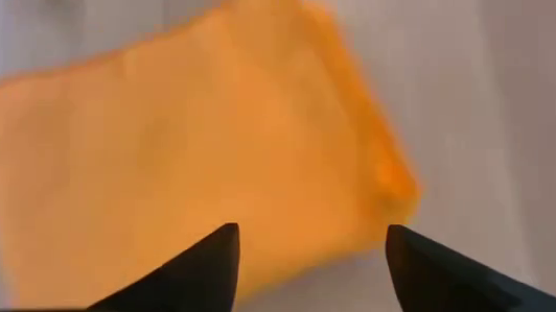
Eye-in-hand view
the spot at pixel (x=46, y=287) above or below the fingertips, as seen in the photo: below
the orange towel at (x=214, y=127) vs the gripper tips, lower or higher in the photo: higher
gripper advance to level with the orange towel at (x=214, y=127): 8.4cm
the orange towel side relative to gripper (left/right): left
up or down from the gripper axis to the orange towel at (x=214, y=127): up
